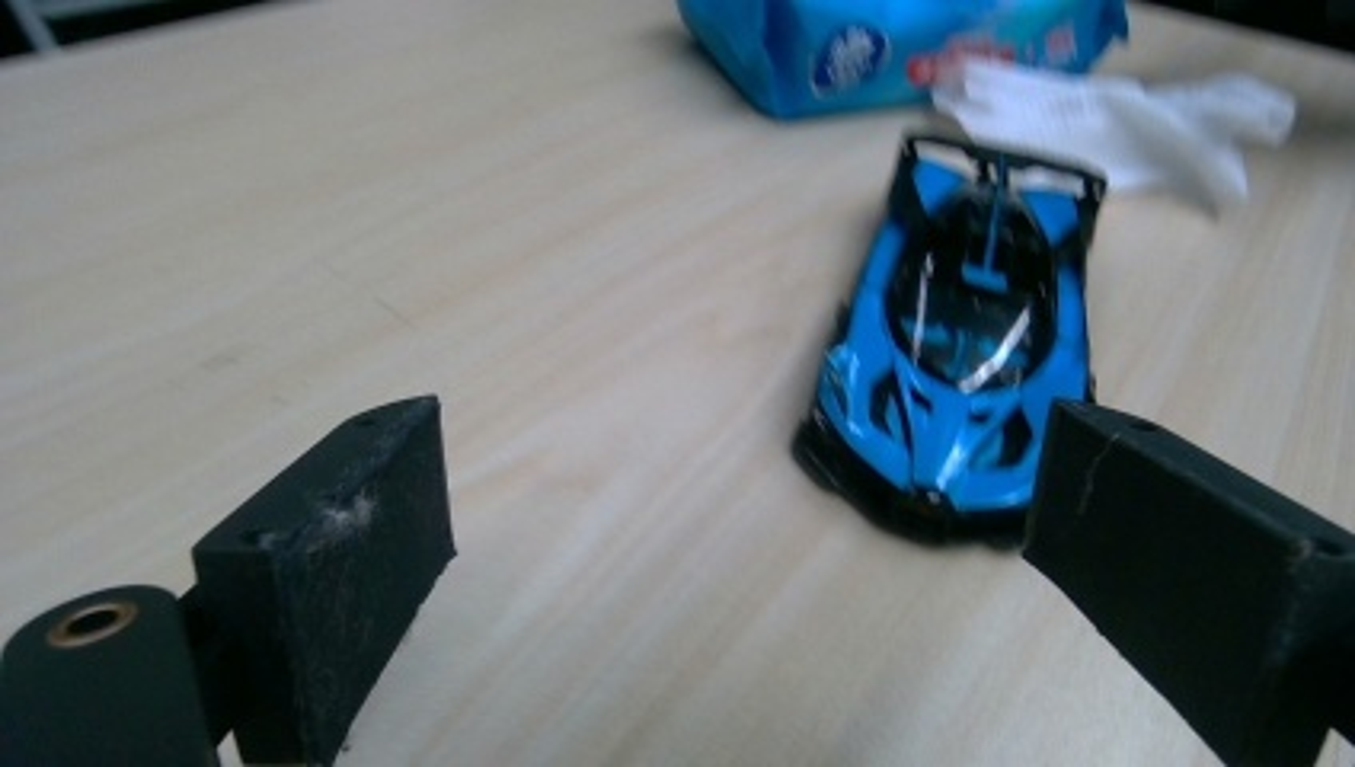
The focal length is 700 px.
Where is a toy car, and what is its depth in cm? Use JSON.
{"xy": [957, 353], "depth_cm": 17.7}
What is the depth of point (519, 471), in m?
0.17
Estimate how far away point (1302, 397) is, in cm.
20.8
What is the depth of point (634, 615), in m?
0.15
